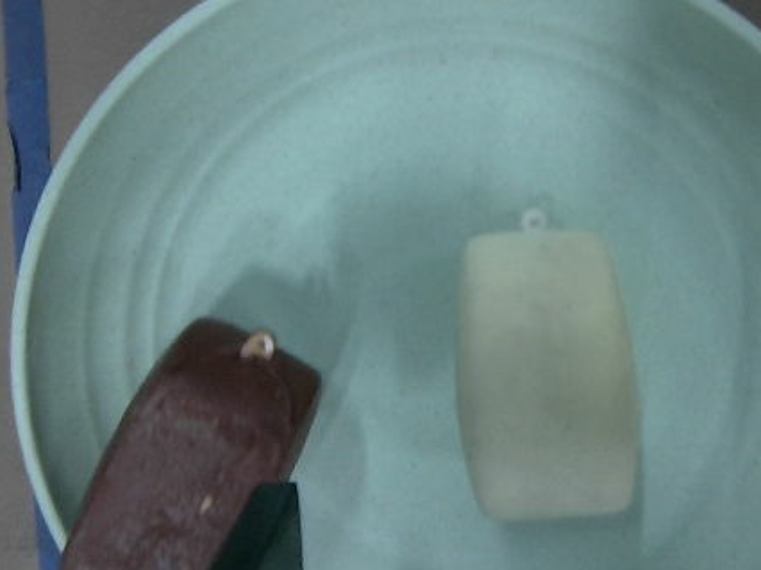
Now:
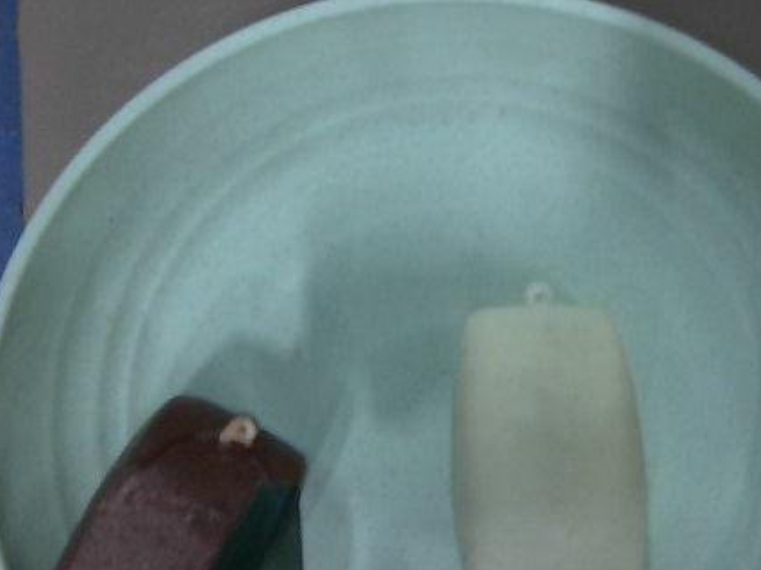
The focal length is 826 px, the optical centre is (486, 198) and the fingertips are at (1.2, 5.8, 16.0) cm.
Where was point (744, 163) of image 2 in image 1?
[724, 94]
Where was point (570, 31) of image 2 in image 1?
out of view
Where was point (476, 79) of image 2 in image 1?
[471, 19]
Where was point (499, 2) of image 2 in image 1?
out of view
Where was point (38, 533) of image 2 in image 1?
[74, 453]
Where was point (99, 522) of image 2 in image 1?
[133, 427]
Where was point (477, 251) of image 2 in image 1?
[476, 183]
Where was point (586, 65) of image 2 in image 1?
[574, 3]
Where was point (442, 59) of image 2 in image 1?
[438, 0]
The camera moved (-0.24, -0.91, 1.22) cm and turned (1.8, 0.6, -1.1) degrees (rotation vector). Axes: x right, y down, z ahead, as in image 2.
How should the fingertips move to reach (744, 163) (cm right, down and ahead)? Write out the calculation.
In image 1: (724, 94)
Lens distortion: small
Without the rotation = (724, 94) rotated by (-1.8, -0.6, 1.1) degrees = (716, 125)
Parallax in y = 125 - 163 = -38 px
Pixels from centre = 125 - 198 = -73 px
Depth = (focal length * move down - pixels from centre * move ahead) / parallax = (826 * (-0.91) - (-73) * 1.22) / (-38) = (-751.66 - (-89.06)) / (-38) = -662.6 / (-38) = 17.4 cm
Right of the camera = (x - centre x) * depth / focal length = (744 - 486) * 17.4 / 826 = 5.4 cm
Down from the camera = (y - centre y) * depth / focal length = (163 - 198) * 17.4 / 826 = -0.7 cm
Offset = (right, down, depth) - fingertips = (5.4, -0.7, 17.4) - (1.2, 5.8, 16.0) = (4.2, -6.5, 1.4) cm
Between the fingers? no
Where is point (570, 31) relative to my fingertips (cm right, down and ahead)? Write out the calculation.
In image 1: out of view, so can't triangulate
Estimated depth ≈ 15.8 cm
Right of the camera = (x - centre x) * depth / focal length = (570 - 486) * 15.8 / 826 = 1.6 cm
Down from the camera = (y - centre y) * depth / focal length = (31 - 198) * 15.8 / 826 = -3.2 cm
Offset = (right, down, depth) - fingertips = (1.6, -3.2, 15.8) - (1.2, 5.8, 16.0) = (0.4, -9.0, -0.2) cm
Between the fingers? no
